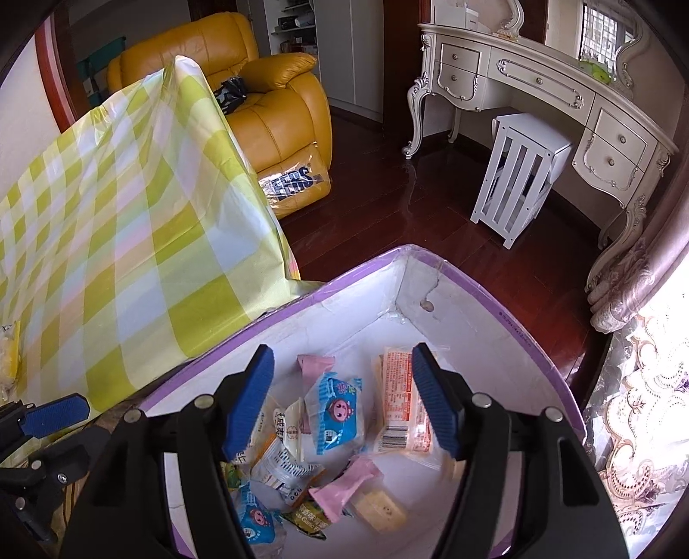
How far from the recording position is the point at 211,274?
0.617 ft

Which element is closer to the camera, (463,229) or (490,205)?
(490,205)

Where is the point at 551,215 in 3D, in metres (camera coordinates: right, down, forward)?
(1.130, -0.367, 1.078)

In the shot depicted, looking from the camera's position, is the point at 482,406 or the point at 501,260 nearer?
the point at 482,406

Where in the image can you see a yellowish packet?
(9, 366)

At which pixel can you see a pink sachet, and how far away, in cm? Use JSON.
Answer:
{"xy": [345, 482], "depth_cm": 17.7}

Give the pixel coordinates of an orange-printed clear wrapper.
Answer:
[403,413]

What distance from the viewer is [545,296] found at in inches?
31.93

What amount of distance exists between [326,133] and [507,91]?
891 millimetres

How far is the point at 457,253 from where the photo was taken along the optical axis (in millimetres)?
950

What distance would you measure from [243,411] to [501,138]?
3.274 ft

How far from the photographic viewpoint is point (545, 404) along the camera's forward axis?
16.1 cm

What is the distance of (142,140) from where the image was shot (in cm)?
29.7

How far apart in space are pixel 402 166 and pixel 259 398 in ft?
4.67

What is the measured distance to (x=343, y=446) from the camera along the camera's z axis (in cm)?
22.6

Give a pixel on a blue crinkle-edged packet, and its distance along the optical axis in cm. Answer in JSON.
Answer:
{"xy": [338, 413], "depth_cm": 20.2}

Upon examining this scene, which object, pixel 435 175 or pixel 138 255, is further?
pixel 435 175

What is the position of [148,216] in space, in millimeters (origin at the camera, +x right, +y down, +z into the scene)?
(-226, -78, 239)

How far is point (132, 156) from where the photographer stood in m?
0.30

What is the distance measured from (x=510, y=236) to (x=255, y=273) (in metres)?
1.05

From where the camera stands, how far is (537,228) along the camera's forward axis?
3.326ft
